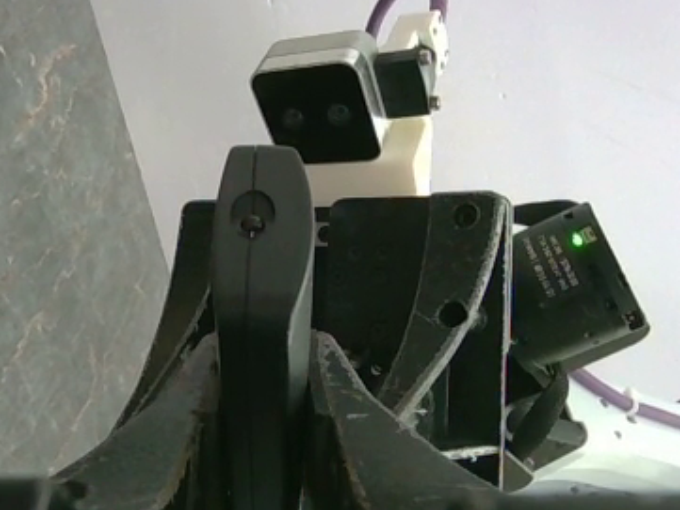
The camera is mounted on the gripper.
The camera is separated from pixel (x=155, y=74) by 732 millimeters.
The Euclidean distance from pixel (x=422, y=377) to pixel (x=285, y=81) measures 115 millimeters.
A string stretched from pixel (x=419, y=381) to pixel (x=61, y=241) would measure 366 millimeters.
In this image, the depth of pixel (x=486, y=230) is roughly 223 millimeters.
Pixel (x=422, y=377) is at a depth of 197 millimeters.
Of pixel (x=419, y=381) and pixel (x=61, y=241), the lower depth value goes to pixel (x=419, y=381).
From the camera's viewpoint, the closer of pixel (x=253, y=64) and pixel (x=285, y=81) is pixel (x=285, y=81).
